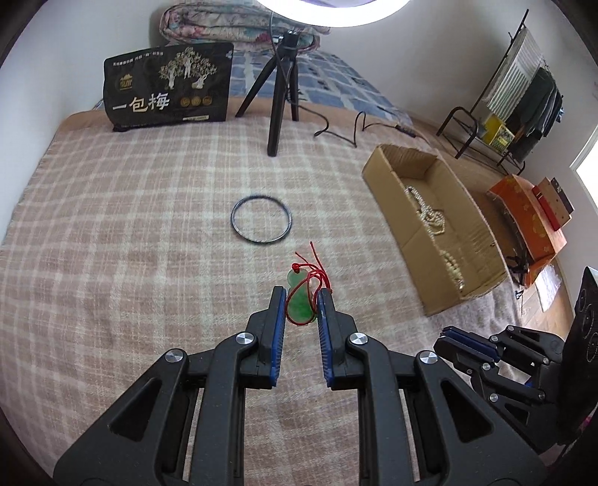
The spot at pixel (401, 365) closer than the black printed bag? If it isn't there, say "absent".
yes

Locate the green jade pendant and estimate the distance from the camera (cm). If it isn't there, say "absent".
(298, 299), 11.9 cm

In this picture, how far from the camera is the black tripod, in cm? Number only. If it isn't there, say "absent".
30.1

